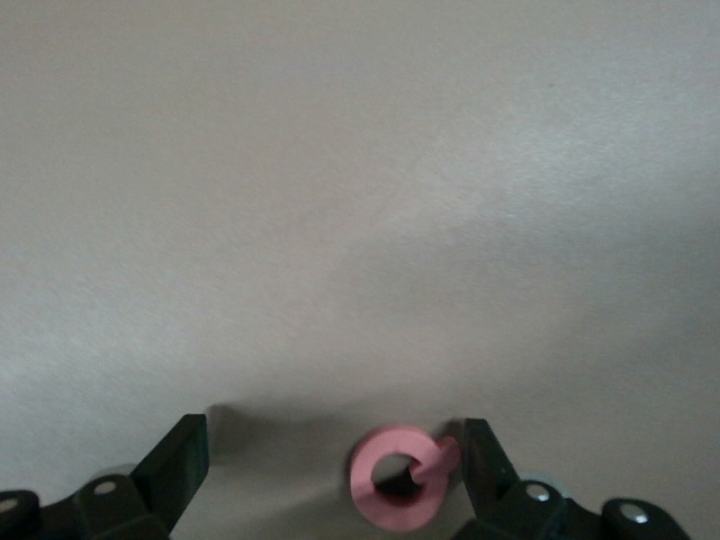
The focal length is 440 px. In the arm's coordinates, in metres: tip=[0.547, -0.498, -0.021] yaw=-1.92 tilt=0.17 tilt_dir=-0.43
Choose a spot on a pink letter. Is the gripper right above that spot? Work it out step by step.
Pink letter: pixel (396, 491)
Spot straight below the gripper: (336, 439)
Gap right in the picture ≈ 0.021 m
Gap up in the picture ≈ -0.013 m
Picture right, in the arm's axes = (cos(yaw), sin(yaw)) = (cos(-1.92), sin(-1.92)) = (-0.342, -0.940)
Picture up, in the arm's axes = (-sin(yaw), cos(yaw)) = (0.940, -0.342)
Move = gap right * picture right + gap up * picture up = 0.021 * (-0.342, -0.940) + (-0.013) * (0.940, -0.342) = (-0.019, -0.015) m
Goal = tip + move = (0.547, -0.498) + (-0.019, -0.015) = (0.528, -0.513) m
Distance to move = sqrt((-0.019)^2 + (-0.015)^2) = 0.024 m
Lined up (within 0.02 m)? 0.024 >= 0.02, so no
